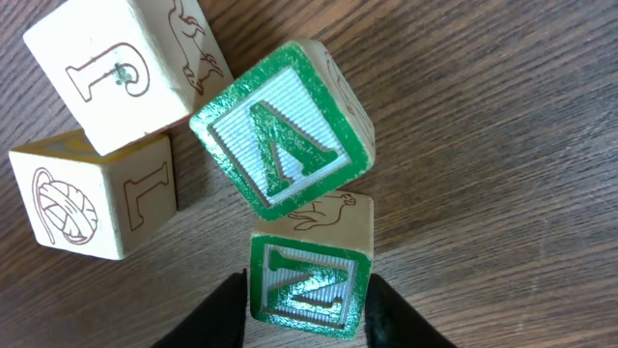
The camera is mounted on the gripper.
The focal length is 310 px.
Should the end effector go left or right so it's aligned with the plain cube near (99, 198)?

left

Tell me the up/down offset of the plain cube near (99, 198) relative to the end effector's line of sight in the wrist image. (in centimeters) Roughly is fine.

up: 3 cm

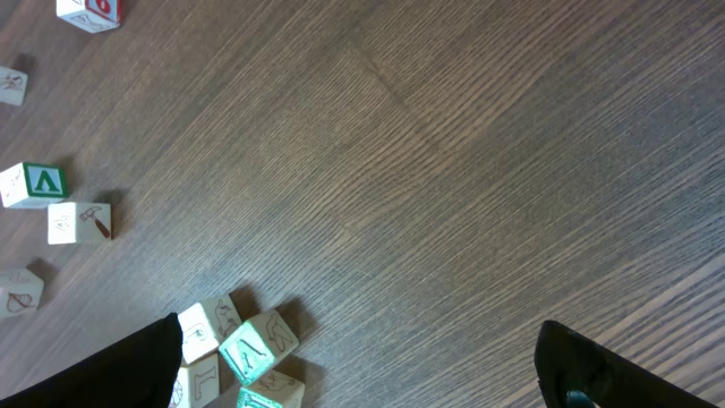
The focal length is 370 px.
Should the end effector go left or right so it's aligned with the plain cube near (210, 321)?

left

